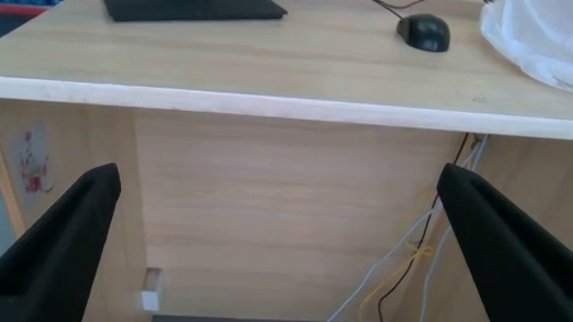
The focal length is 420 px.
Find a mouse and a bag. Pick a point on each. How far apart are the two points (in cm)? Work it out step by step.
Mouse: pixel (423, 28), depth ~ 49.8 cm
Bag: pixel (571, 27), depth ~ 41.3 cm
Difference in the image plane ~ 11.7 cm
Depth difference = 49.8 - 41.3 = 8.5 cm
Total distance = sqrt(difference in the image plane**2 + depth difference**2) = sqrt(11.7**2 + 8.5**2) = 14.5 cm
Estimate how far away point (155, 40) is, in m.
0.43
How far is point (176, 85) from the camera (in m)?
0.34
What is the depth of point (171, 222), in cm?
104.7
